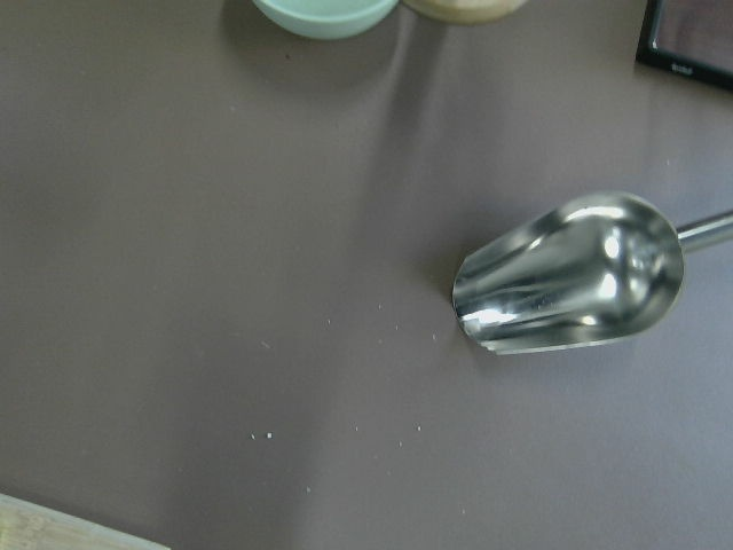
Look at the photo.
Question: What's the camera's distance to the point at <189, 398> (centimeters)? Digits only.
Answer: 35.0

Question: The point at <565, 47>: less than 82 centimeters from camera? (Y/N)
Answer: Y

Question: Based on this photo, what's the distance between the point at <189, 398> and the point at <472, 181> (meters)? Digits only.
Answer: 0.241

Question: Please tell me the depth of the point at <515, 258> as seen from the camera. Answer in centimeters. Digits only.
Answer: 31.5

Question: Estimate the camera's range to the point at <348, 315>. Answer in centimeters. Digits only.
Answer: 35.9

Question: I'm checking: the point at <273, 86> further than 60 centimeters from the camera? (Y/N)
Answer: N

